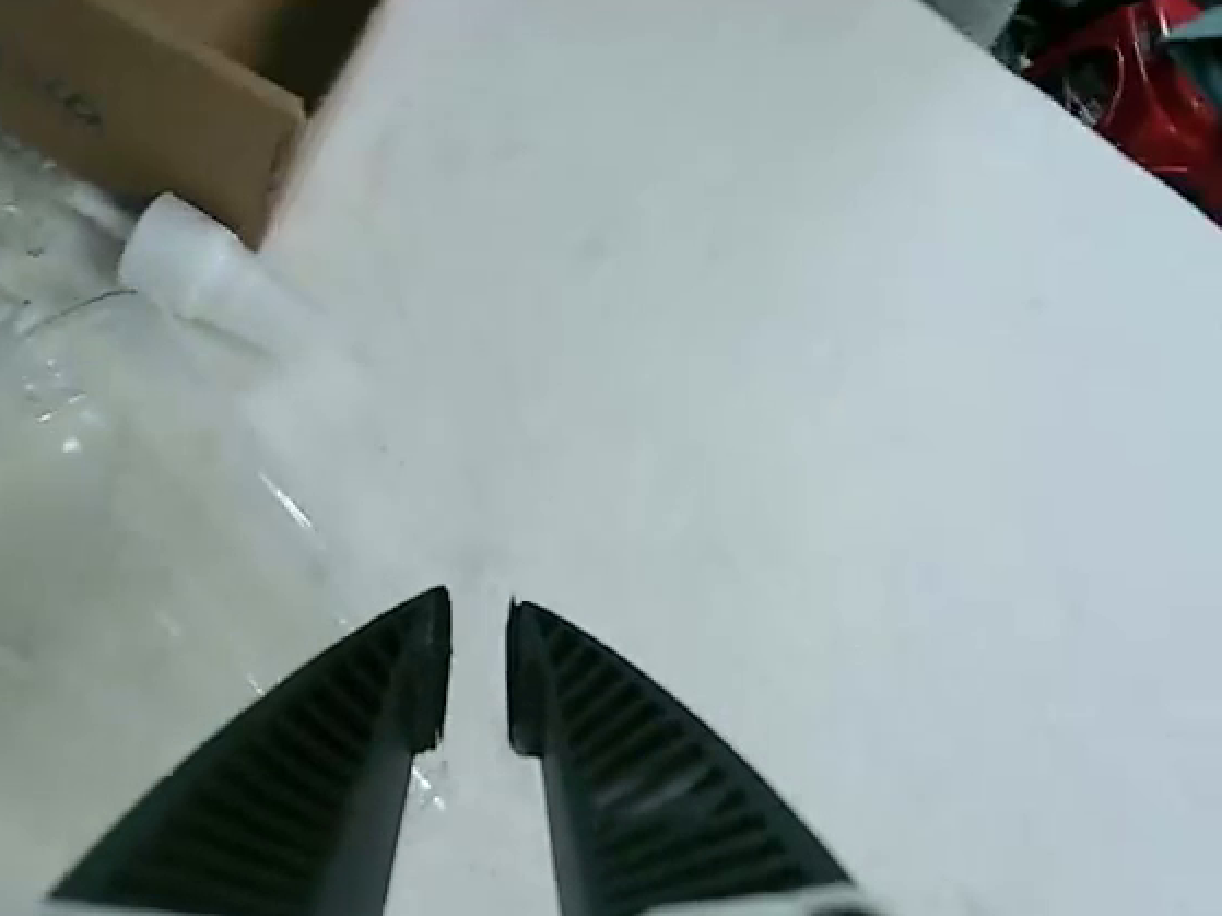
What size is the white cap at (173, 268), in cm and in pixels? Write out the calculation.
Actual span ≈ 2.2 cm
Endpoints: (153, 300), (207, 218)
Span in pixels = √((207 − 153)² + (300 − 218)²) = 98 px
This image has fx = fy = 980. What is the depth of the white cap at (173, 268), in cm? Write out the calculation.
Depth = focal length × actual span ÷ span in pixels = 980 × 2.2 ÷ 98 = 22.0 cm
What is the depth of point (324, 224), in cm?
25.8
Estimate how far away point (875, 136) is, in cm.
39.9
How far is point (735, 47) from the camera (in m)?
0.38
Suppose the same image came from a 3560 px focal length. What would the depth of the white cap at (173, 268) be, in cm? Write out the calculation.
Depth = focal length × actual span ÷ span in pixels = 3560 × 2.2 ÷ 98 = 79.9 cm
